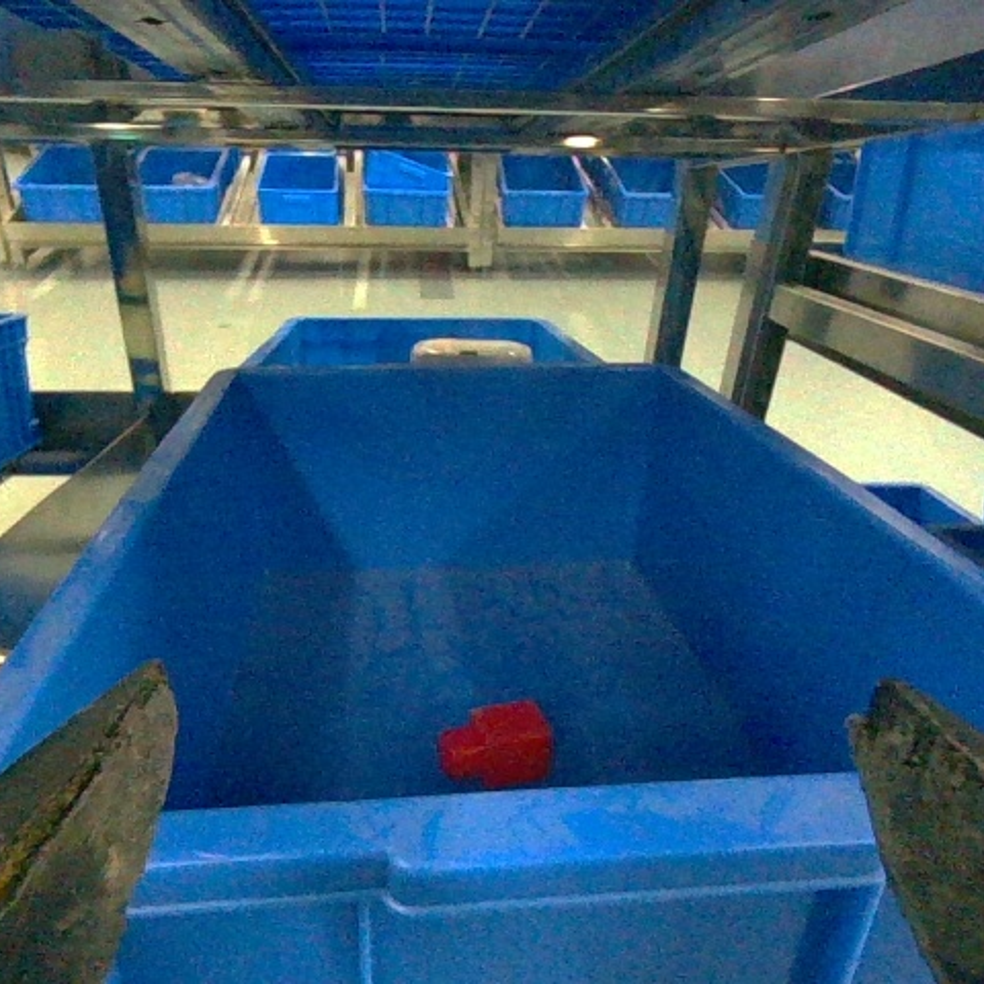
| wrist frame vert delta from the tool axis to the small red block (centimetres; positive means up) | -25.6 |
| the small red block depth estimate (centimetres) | 43.1 |
